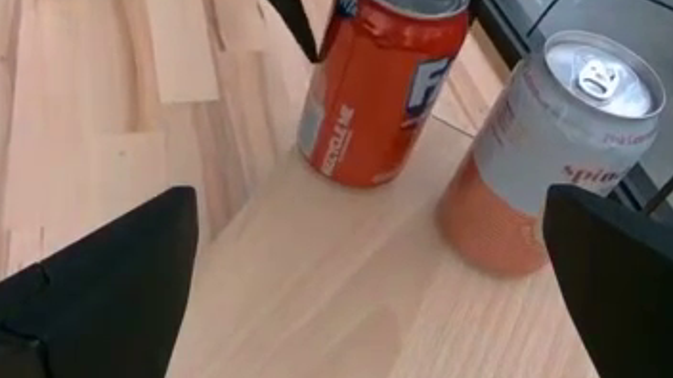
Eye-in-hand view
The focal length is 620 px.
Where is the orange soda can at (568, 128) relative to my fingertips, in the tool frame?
right: 3.7 in, down: 1.8 in and forward: 5.7 in

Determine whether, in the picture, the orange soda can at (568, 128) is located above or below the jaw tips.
above

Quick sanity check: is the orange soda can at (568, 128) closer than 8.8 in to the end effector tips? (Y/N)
Y

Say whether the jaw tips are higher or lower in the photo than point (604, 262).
higher

